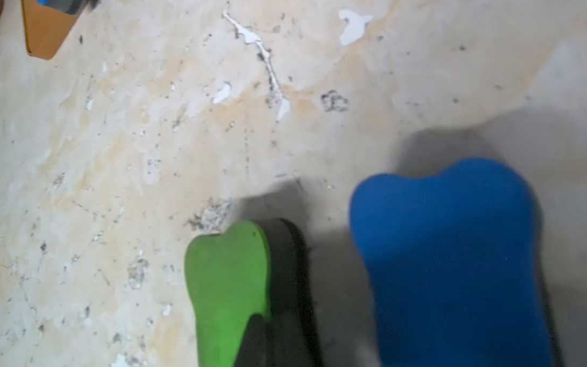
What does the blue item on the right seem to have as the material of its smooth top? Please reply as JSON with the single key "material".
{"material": "plastic or foam"}

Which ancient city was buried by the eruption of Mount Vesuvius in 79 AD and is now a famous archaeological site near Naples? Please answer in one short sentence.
The city was Pompeii.

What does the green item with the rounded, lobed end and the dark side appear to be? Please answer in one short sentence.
It appears to be a whiteboard eraser.

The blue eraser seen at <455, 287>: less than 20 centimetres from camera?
yep

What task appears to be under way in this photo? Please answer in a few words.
Possibly picking up or arranging erasers.

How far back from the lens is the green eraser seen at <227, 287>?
I'd say 10.3 centimetres.

